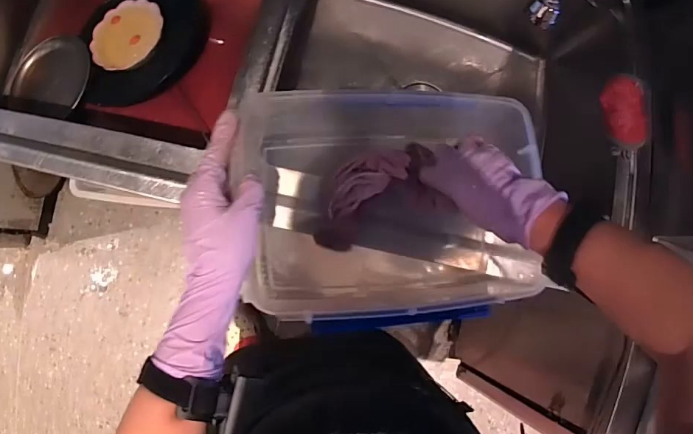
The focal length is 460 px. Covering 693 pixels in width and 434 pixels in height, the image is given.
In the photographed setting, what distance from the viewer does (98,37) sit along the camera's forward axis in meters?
0.673

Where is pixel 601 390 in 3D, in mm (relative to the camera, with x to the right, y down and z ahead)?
(390, 263, 578)

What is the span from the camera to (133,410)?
30.7 cm

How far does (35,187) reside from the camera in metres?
0.974

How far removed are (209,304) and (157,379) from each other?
0.075 metres

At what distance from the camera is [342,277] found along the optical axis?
3.575 ft

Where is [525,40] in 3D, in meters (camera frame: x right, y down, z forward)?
(0.359, -0.351, 0.811)

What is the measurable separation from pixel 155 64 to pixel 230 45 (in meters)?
0.133

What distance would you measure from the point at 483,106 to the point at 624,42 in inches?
16.17

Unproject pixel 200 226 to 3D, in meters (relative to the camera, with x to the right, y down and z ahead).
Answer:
(-0.119, 0.008, 0.356)

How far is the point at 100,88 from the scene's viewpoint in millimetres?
681

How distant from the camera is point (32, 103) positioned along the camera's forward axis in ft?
2.157

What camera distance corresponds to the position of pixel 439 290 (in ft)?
3.190

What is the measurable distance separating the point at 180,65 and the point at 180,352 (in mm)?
536

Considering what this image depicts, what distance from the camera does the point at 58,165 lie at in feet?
1.501

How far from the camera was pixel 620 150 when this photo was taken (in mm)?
591
